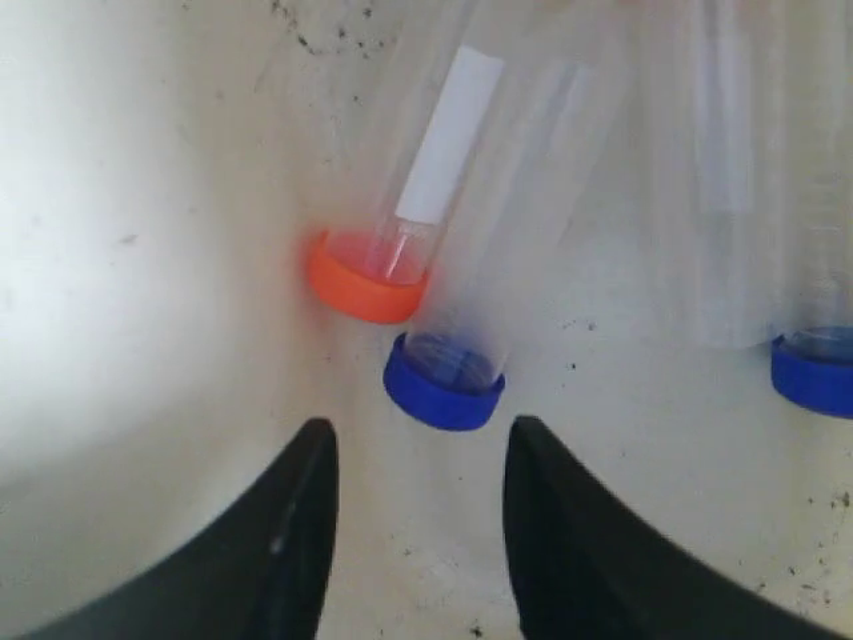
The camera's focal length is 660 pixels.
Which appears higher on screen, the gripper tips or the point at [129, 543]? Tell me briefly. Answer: In the image, the gripper tips appear higher than the point at [129, 543].
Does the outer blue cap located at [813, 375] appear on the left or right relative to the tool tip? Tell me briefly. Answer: Looks like right.
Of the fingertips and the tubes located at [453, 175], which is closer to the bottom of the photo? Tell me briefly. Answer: The fingertips are nearer the bottom of the photo than the tubes located at [453, 175].
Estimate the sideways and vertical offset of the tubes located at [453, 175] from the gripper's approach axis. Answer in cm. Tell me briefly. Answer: It's 1.0 cm to the right and 3.8 cm up.
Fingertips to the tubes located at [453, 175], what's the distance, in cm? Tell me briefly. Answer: Around 9.6 cm, I'd say.
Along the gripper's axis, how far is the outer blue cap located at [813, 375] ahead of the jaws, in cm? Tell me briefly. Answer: 4.5 cm.
